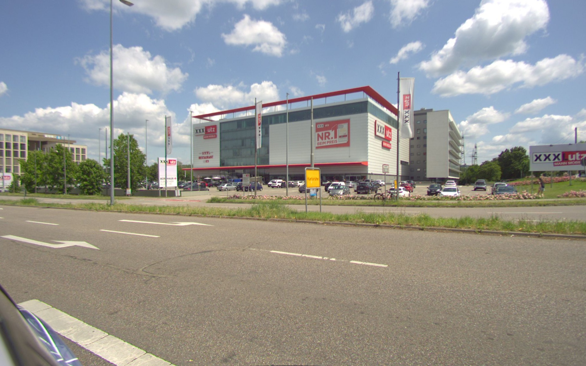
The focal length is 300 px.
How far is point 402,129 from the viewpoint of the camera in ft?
85.3

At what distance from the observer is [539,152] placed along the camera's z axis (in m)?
50.9

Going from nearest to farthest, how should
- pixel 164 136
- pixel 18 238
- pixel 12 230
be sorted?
pixel 18 238, pixel 12 230, pixel 164 136

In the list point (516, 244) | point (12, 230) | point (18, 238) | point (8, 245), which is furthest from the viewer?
point (12, 230)

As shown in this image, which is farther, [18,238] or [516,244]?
[18,238]

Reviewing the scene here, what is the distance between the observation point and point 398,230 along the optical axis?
7854 mm

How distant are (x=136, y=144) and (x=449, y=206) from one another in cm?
4842

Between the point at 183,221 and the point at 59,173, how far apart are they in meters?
67.8

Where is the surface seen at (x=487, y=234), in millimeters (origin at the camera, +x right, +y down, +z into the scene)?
(4548, 1164, 6955)

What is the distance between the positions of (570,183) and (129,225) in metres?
67.5

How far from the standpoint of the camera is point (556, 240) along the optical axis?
6.14 metres

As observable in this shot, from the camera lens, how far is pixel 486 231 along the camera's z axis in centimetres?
710

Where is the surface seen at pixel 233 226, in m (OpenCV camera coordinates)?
(-1.73, 1.35, 9.58)

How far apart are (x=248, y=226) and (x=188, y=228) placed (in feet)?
5.93

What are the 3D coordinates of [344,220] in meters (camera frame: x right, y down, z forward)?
(1.68, 1.14, 9.17)

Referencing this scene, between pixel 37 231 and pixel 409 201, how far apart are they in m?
20.5

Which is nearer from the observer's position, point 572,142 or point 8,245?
point 8,245

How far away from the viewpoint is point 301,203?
25.0m

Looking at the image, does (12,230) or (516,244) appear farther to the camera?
(12,230)

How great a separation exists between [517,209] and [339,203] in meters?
11.3

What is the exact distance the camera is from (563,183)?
5395 centimetres

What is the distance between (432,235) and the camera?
7.12 metres

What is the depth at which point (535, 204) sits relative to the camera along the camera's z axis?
17899mm
